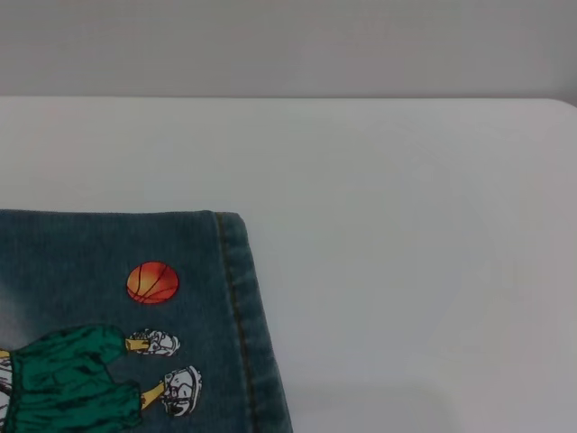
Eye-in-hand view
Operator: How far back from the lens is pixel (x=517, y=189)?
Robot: 40.4 cm
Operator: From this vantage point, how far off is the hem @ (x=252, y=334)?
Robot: 29.2 cm
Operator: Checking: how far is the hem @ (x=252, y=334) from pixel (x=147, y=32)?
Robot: 22.1 cm
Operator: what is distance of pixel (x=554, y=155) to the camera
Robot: 43.8 cm
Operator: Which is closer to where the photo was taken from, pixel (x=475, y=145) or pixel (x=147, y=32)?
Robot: Pixel (x=147, y=32)
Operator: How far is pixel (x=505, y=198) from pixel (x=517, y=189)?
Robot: 1.5 cm
